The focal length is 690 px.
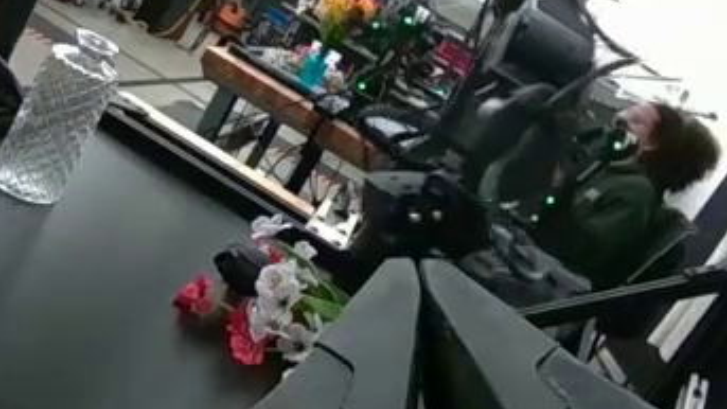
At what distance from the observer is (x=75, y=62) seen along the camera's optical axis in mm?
512

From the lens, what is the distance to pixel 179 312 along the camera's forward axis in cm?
51.1

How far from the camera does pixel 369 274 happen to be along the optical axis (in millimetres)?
766

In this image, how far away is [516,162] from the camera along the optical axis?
494 millimetres

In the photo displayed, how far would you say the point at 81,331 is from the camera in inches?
16.76

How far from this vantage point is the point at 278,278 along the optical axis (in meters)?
0.521

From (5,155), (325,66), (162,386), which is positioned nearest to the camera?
(162,386)

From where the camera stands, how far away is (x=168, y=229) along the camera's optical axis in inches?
24.87

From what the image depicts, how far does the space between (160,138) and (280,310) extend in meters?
0.398

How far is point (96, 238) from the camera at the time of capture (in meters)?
0.546

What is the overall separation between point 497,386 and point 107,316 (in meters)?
0.430

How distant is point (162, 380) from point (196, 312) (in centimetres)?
9.7

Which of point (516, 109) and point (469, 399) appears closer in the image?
point (469, 399)

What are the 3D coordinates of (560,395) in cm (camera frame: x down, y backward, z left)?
(1.8, -6.5, -1.8)

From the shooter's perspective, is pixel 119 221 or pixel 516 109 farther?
pixel 119 221

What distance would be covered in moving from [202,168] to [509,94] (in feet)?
1.369

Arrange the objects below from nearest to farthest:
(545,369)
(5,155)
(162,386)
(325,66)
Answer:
1. (545,369)
2. (162,386)
3. (5,155)
4. (325,66)

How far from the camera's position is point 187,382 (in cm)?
43.5

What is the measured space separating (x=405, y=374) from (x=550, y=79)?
0.481m

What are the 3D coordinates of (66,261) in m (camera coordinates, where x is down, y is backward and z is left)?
(0.040, -0.489, 0.211)

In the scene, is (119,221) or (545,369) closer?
(545,369)

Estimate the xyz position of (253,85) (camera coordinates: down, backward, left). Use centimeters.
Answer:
(-35.3, -202.2, 32.6)

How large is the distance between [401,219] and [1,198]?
0.307 metres
